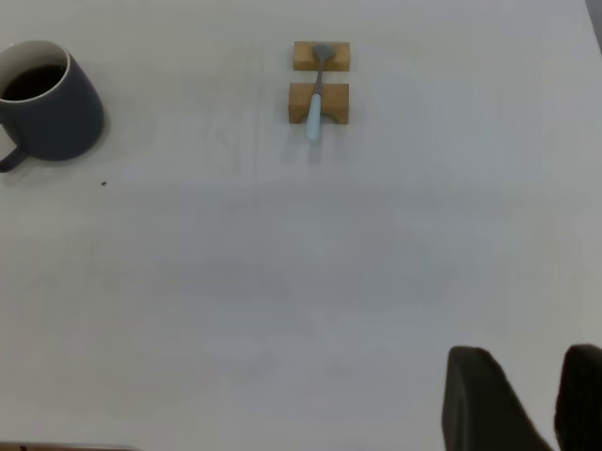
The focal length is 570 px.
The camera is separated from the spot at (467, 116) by 59.3 cm.
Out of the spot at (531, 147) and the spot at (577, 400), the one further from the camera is the spot at (531, 147).
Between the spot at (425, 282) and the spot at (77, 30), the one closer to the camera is the spot at (425, 282).
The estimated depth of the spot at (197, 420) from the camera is 44.7 cm.
